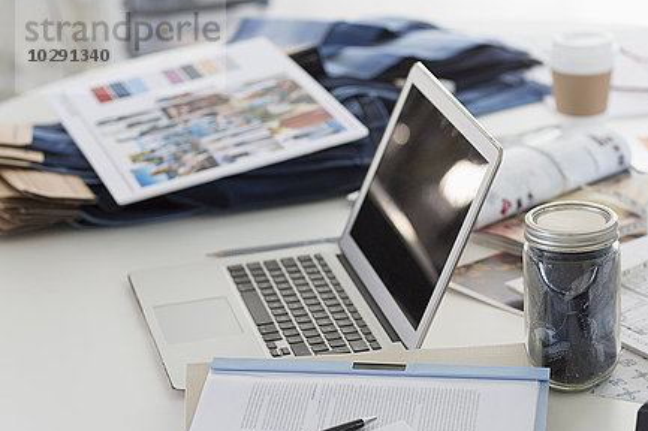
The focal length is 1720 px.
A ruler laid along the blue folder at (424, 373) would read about 0.30 m.
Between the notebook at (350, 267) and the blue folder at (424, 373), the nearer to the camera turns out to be the blue folder.
